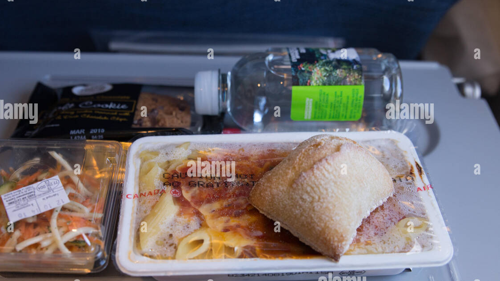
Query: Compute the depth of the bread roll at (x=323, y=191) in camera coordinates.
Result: approx. 0.244 m
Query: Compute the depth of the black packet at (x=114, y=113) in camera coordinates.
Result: approx. 0.332 m
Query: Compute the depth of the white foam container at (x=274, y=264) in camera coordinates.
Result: approx. 0.242 m
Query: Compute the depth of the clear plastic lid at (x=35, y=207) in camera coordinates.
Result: approx. 0.263 m
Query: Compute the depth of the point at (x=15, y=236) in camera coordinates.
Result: approx. 0.256 m
